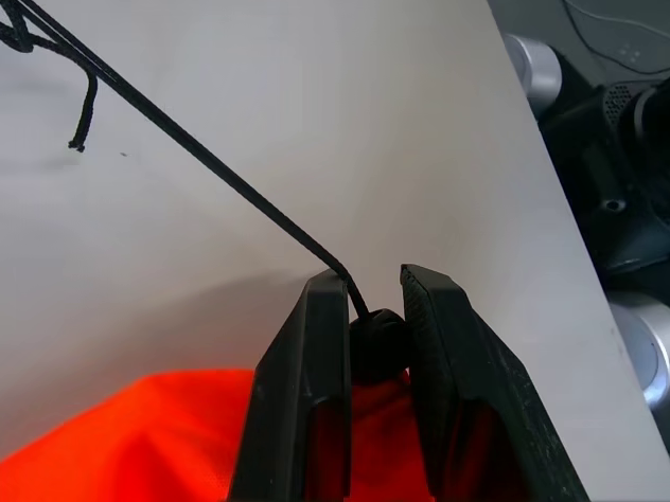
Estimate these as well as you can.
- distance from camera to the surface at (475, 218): 15 centimeters
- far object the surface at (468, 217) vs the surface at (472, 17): The surface at (472, 17)
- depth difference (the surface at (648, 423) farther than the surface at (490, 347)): 8 centimeters
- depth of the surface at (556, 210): 16 centimeters
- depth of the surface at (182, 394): 9 centimeters
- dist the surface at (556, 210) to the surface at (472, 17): 10 centimeters
